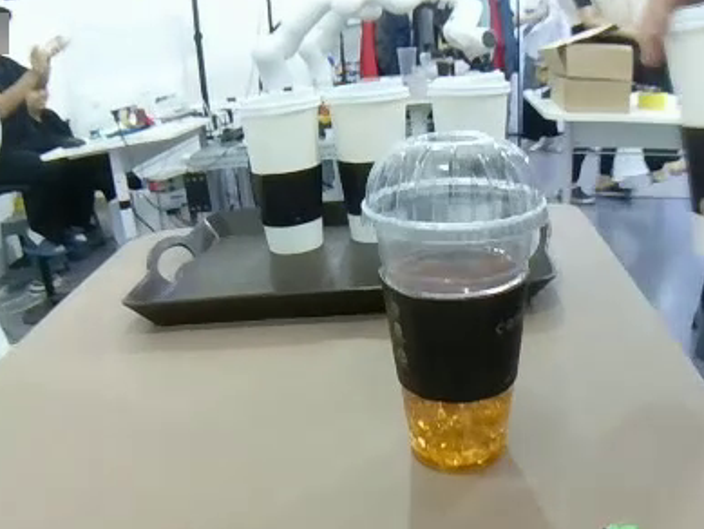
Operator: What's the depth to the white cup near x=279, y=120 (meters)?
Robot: ~0.61 m
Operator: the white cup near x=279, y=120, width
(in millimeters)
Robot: ~72 mm
